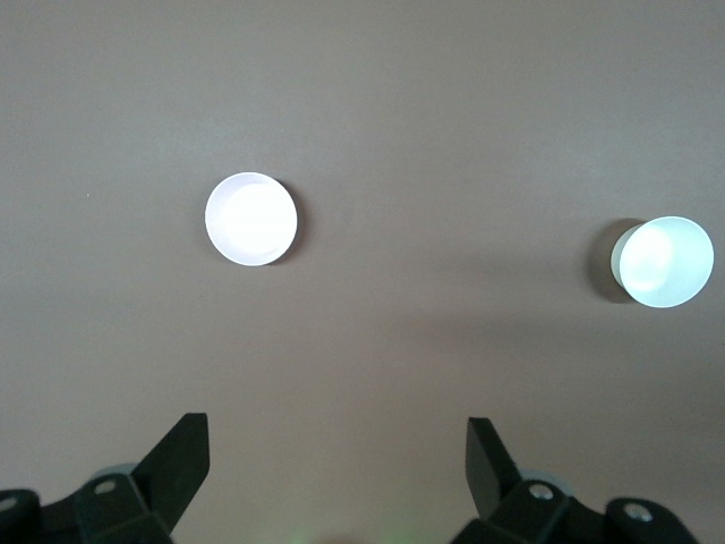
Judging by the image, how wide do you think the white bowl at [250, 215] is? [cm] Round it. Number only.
12

